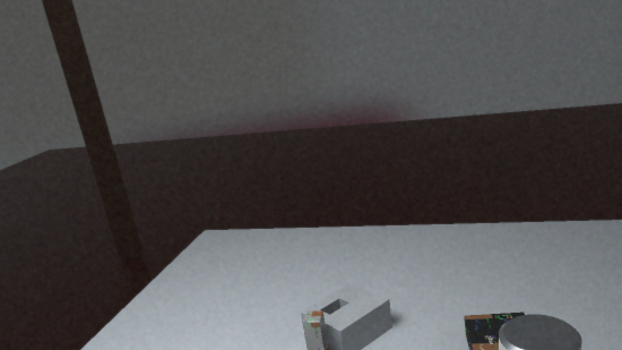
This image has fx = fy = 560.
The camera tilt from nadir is 73°.
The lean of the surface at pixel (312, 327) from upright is 1°.
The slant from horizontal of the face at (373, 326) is 90°.
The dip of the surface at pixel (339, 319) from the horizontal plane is 0°.
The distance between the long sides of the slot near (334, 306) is 0.8 inches.
